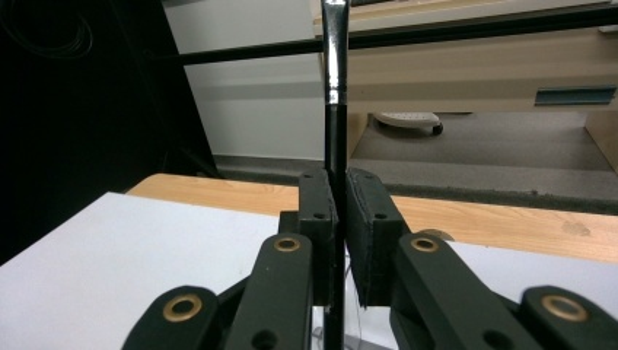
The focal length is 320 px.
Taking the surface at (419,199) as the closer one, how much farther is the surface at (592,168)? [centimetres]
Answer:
87.8 centimetres
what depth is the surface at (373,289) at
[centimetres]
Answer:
7.6 centimetres
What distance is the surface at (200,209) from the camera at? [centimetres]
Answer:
47.6 centimetres
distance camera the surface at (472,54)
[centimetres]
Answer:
114.6 centimetres
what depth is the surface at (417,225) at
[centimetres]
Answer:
39.7 centimetres
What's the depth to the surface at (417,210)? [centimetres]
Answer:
42.0 centimetres
